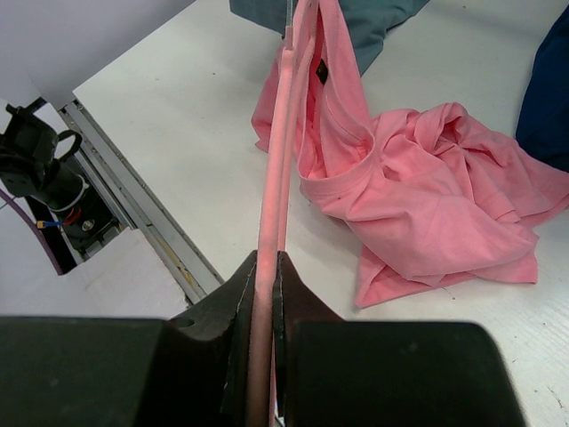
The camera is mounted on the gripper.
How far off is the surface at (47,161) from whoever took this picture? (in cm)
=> Estimated at 44.4 centimetres.
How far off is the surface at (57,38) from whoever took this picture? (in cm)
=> Estimated at 66.6 centimetres.
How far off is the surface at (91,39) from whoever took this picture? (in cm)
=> Estimated at 70.3 centimetres.
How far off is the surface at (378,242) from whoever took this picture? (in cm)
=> Estimated at 33.2 centimetres.
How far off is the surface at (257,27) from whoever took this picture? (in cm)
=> Estimated at 64.1 centimetres.
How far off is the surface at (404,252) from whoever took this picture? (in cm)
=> Estimated at 31.6 centimetres.
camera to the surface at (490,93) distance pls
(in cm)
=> The depth is 43.3 centimetres.
